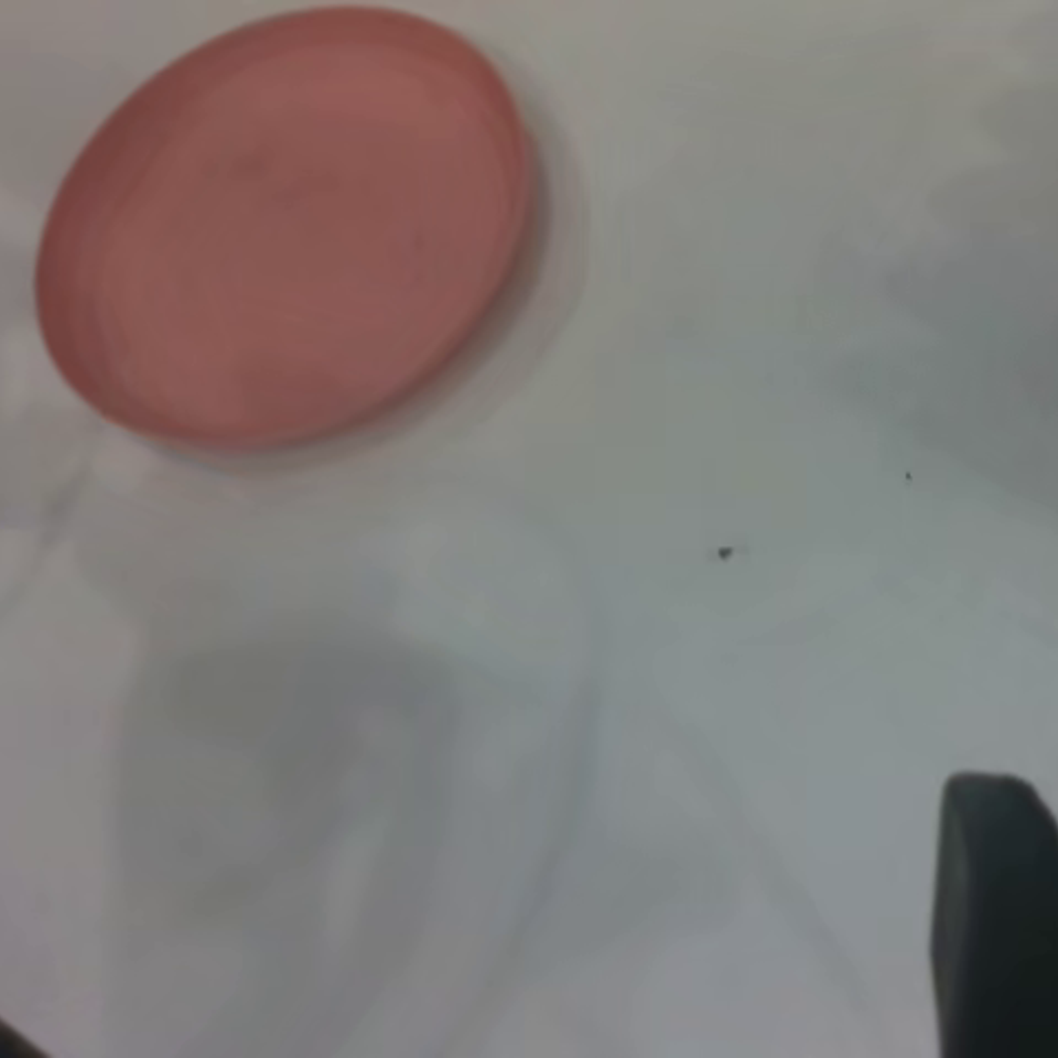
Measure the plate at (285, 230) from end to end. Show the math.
Actual span ≈ 19.6 cm
Edge pixels: (66, 378), (503, 87)
Apparent span = √((503 − 66)² + (378 − 87)²) = 525 px
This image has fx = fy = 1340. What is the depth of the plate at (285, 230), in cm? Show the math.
Distance = focal length × actual span ÷ apparent span = 1340 × 19.6 ÷ 525 = 50.0 cm
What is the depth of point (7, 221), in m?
0.565
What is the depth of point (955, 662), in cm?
40.9
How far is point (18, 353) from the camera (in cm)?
53.6
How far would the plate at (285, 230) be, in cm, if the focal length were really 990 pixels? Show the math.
Distance = focal length × actual span ÷ apparent span = 990 × 19.6 ÷ 525 = 37.0 cm
